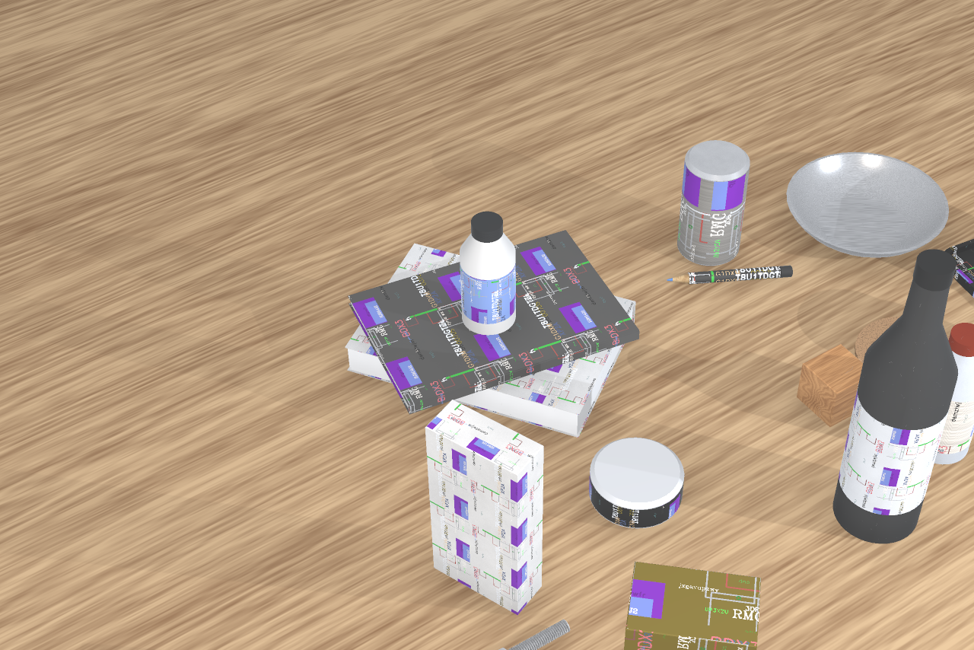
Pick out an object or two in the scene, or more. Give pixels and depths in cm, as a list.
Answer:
- marker (734, 275): 163.6 cm
- bottle (488, 276): 147.5 cm

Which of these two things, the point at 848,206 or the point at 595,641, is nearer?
the point at 595,641

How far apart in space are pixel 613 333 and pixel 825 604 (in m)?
0.337

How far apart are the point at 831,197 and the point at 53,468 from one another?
87.1 centimetres

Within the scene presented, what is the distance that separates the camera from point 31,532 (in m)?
1.419

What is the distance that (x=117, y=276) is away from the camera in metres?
1.664

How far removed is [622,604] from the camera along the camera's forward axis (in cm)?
135.2

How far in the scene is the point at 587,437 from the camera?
1.491 meters

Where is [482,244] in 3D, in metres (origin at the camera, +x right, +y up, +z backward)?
(-0.005, 0.075, -1.464)

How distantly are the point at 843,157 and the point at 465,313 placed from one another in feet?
1.635

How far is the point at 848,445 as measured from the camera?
1359mm

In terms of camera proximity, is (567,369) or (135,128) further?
(135,128)

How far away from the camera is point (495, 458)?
1.229 metres

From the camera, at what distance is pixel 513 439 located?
1.243m

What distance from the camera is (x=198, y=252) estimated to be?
1691mm

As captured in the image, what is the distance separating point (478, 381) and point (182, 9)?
81.5cm

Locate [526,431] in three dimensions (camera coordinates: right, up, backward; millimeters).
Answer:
(37, -101, -1498)

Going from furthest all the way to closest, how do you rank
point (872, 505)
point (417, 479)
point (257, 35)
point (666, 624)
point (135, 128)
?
point (257, 35) → point (135, 128) → point (417, 479) → point (872, 505) → point (666, 624)
